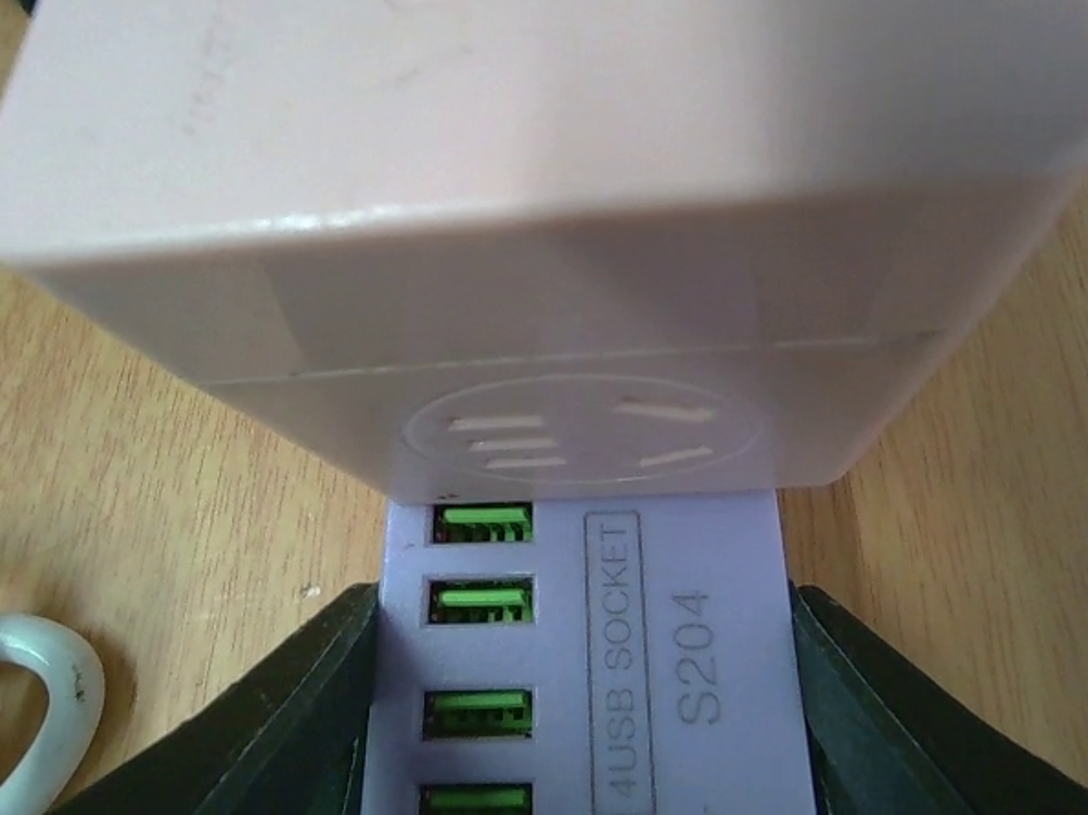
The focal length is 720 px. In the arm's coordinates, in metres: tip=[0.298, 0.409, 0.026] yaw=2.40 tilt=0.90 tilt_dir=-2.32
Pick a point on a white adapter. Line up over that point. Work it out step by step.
White adapter: pixel (587, 655)
Spot straight below the gripper: (584, 625)
Gap right in the picture ≈ 0.000 m
Gap up in the picture ≈ -0.005 m
Picture right, in the arm's axes = (cos(yaw), sin(yaw)) = (cos(2.40), sin(2.40)) = (-0.737, 0.675)
Picture up, in the arm's axes = (-sin(yaw), cos(yaw)) = (-0.675, -0.737)
Move = gap right × picture right + gap up × picture up = 0.000 × (-0.737, 0.675) + (-0.005) × (-0.675, -0.737) = (0.003, 0.004) m
Target = tip + move = (0.298, 0.409) + (0.003, 0.004) = (0.301, 0.413) m
Length of the move = √(0.003² + 0.004²) = 0.005 m
Lined up before moving (within 0.02 m)? 0.005 < 0.02, so yes
